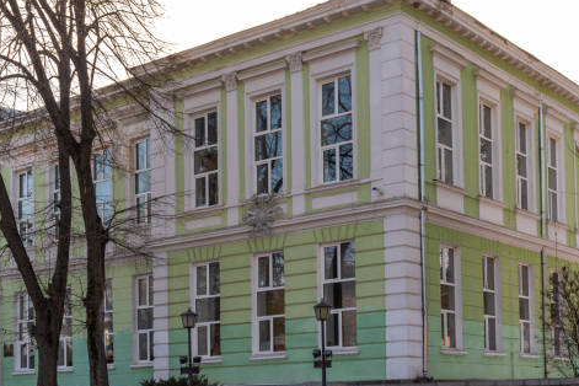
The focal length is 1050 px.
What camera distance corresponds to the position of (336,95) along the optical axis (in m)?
25.6

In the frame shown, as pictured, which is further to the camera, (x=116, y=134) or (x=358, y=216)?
(x=116, y=134)

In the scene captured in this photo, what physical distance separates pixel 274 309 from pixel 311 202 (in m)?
2.92

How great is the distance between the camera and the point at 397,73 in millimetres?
24256

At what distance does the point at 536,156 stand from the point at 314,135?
767 cm

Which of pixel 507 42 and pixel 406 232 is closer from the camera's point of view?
pixel 406 232

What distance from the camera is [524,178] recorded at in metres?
29.5

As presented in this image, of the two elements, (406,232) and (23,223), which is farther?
(23,223)

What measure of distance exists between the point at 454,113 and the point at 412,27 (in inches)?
110

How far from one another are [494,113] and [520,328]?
5.82 meters

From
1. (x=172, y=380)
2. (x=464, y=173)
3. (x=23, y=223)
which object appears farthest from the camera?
(x=23, y=223)

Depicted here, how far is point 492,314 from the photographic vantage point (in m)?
27.2

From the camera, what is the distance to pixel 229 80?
91.5ft

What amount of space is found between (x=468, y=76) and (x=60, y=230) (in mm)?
11028

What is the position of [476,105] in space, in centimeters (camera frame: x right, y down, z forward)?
(486, -228, 2731)

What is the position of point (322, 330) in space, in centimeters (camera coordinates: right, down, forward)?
(63, 259, 1978)

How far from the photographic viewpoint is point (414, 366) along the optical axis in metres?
23.4

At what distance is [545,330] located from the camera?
94.6 ft

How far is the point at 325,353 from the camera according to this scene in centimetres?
2013

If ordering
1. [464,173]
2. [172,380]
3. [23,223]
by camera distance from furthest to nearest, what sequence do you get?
[23,223], [464,173], [172,380]

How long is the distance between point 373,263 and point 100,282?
248 inches

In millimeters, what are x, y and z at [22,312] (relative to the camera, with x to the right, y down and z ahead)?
(-8884, 3991, 34865)

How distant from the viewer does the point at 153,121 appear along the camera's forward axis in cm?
2850
